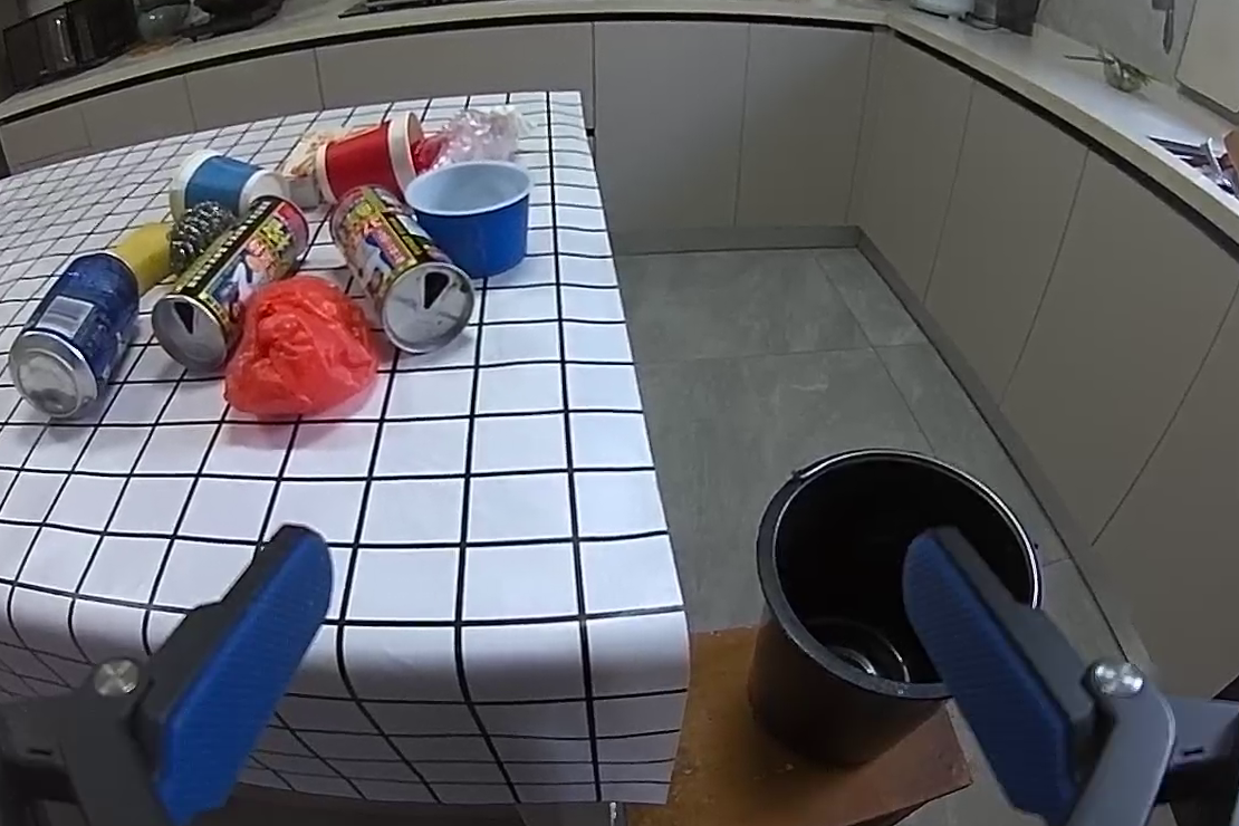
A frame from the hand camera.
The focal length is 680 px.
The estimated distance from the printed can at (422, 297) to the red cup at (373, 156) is 196 millimetres.
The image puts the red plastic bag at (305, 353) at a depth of 302 millimetres.
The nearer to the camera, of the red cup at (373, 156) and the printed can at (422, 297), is the printed can.
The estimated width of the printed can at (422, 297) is 45 millimetres.
